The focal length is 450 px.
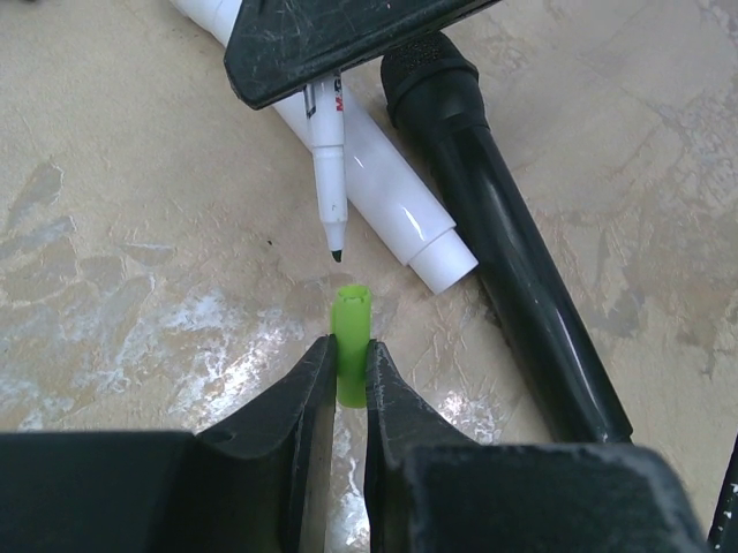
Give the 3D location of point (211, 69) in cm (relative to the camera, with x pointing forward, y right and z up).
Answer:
(23.7, -8.7, 11.2)

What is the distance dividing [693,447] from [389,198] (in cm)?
19.5

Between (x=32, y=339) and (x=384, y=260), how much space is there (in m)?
0.15

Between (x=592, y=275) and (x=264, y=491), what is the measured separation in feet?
0.77

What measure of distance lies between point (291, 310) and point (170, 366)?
5.3 centimetres

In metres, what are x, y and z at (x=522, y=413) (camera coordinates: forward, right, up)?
(0.206, 0.067, -0.061)

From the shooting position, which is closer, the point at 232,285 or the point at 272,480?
the point at 272,480

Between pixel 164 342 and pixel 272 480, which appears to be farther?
pixel 164 342

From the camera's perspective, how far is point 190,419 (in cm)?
17.1

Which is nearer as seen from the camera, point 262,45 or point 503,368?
point 262,45

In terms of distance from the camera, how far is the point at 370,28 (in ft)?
0.34

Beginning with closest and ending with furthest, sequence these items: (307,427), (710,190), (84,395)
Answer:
(307,427) < (84,395) < (710,190)

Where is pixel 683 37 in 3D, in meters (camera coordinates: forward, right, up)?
(0.367, 0.253, 0.200)

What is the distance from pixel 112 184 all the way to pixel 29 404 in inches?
3.79

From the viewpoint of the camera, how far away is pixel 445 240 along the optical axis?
19.9 centimetres

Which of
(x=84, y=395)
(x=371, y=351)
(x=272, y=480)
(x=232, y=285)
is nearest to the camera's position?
(x=272, y=480)

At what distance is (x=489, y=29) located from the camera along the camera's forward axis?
0.31m

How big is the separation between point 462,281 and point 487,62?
0.16 meters

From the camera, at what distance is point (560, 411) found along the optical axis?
190 millimetres

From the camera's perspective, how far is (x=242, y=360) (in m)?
0.18

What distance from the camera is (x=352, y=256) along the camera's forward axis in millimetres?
215

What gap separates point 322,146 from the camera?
0.391ft

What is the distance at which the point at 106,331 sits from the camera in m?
0.18
